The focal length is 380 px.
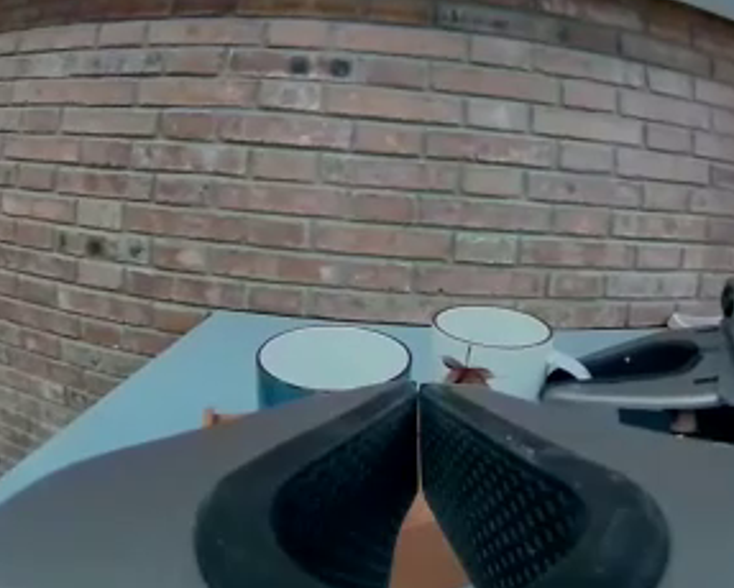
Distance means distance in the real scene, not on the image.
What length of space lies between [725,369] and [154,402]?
0.484 meters

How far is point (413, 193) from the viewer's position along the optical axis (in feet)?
2.041

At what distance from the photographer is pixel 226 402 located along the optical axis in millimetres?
427

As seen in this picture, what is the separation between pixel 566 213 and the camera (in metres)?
0.618

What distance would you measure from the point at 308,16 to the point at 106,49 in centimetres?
40.8

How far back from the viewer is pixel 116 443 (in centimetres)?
33.4

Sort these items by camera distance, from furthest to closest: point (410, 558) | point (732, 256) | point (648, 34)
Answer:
point (732, 256), point (648, 34), point (410, 558)

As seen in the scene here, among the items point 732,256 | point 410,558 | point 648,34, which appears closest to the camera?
point 410,558

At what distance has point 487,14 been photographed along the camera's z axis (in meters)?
0.530

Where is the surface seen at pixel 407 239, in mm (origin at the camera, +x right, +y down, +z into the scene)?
(68, -91, 643)

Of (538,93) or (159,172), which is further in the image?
(159,172)

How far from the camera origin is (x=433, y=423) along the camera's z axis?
108 mm

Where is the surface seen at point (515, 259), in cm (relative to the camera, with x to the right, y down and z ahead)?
(25.7, -5.4, 64.4)

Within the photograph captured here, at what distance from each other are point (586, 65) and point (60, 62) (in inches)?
40.73

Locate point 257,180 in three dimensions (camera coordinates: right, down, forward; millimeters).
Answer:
(-190, -187, 629)

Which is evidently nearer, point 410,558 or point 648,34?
point 410,558

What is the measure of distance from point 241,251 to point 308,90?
11.79 inches

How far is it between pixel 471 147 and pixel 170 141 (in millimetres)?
533

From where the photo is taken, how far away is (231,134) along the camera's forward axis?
2.004 feet

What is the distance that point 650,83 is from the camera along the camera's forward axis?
0.542 metres

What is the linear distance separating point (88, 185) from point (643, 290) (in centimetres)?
108.7

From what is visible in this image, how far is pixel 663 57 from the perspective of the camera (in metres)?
0.525

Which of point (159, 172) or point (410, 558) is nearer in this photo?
point (410, 558)
